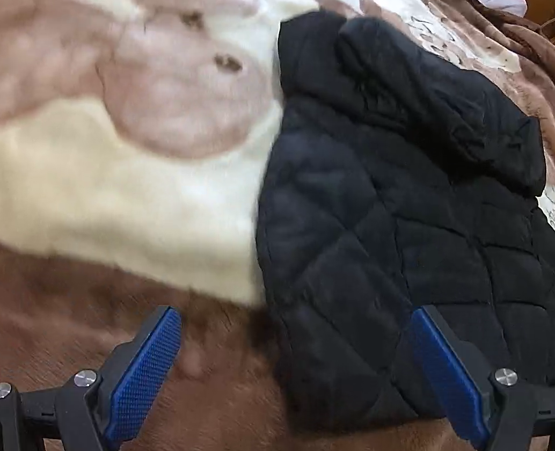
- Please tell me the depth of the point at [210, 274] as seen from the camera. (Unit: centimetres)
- approximately 25.5 centimetres
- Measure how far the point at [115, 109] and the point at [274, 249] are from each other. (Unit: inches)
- approximately 8.6 inches
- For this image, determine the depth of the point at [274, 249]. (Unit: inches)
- approximately 9.3 inches
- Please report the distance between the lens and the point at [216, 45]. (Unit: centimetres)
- approximately 39.3 centimetres
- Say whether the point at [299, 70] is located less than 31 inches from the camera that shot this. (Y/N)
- Y
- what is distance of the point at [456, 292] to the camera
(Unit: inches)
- approximately 11.1 inches
